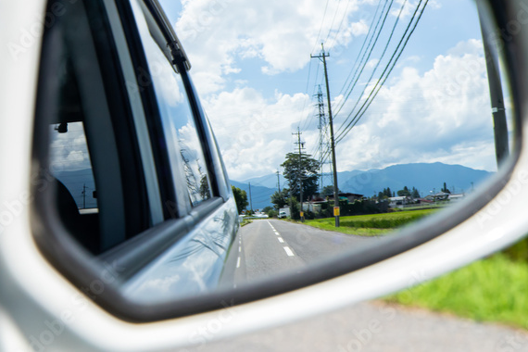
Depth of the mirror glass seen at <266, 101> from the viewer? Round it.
About 41 centimeters

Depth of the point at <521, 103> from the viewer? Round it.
About 49 centimeters

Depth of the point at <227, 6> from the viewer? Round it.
About 42 centimeters

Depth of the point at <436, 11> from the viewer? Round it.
About 48 centimeters

